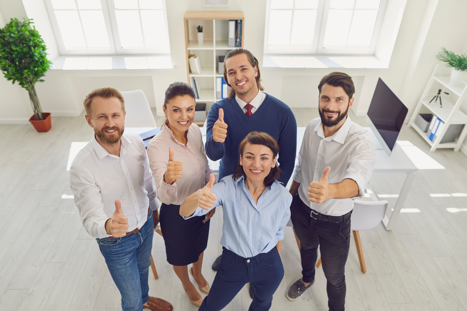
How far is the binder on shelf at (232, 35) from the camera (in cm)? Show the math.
Edges: (232, 20), (232, 47)
True size ≈ 37.0 cm
Size in pixels = 47 − 20 = 27 px
Focal length ≈ 300 px
Depth = focal length × true size / size in pixels = 300 × 37.0 / 27 = 411.1 cm
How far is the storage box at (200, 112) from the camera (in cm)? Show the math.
Edges: (200, 102), (200, 121)
True size ≈ 28.8 cm
Size in pixels = 121 − 102 = 19 px
Depth = focal length × true size / size in pixels = 300 × 28.8 / 19 = 454.7 cm
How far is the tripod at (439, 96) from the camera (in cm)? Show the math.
Edges: (448, 93), (440, 107)
True size ≈ 23.1 cm
Size in pixels = √((448 − 440)² + (107 − 93)²) = 16 px
Depth = focal length × true size / size in pixels = 300 × 23.1 / 16 = 433.1 cm
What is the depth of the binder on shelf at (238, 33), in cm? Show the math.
Edges: (239, 19), (237, 47)
True size ≈ 37.8 cm
Size in pixels = √((239 − 237)² + (47 − 19)²) = 28 px
Depth = focal length × true size / size in pixels = 300 × 37.8 / 28 = 405.0 cm
